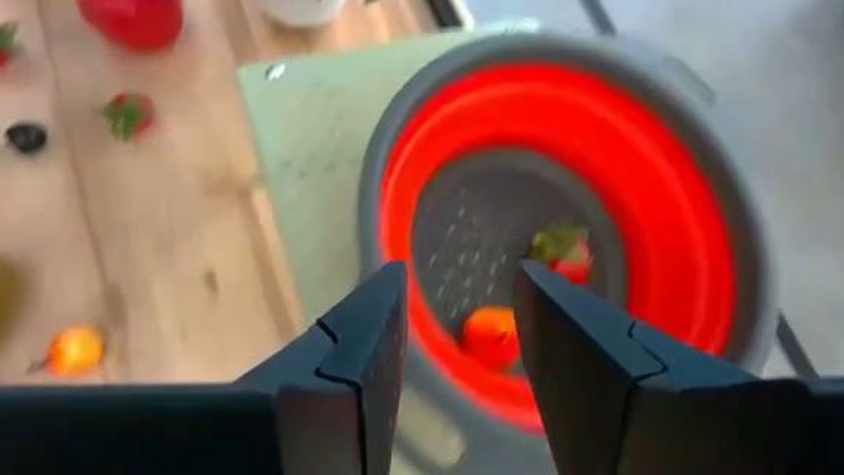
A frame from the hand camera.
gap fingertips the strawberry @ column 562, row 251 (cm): 17.3
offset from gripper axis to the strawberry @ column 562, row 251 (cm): 6.5 right and 6.4 down
